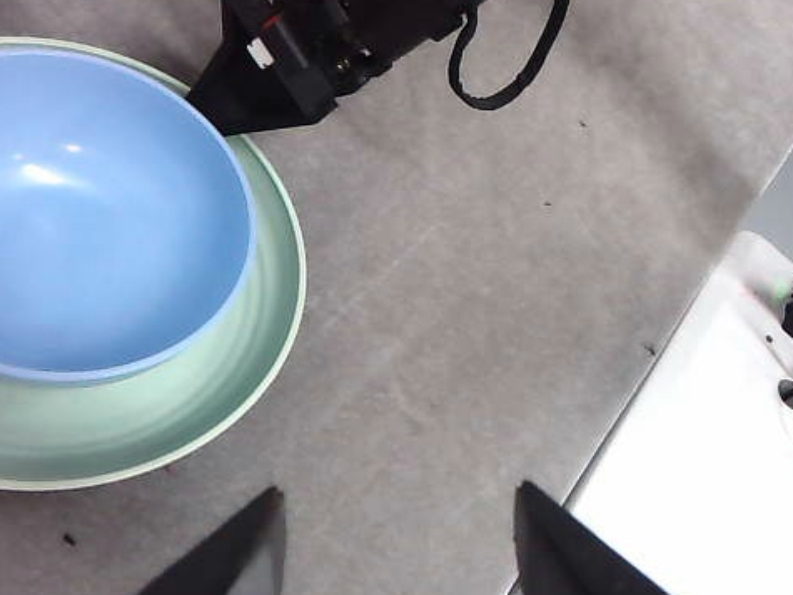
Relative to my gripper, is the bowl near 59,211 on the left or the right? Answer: Should be left.
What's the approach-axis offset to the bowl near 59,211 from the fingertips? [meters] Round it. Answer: 0.21 meters ahead.
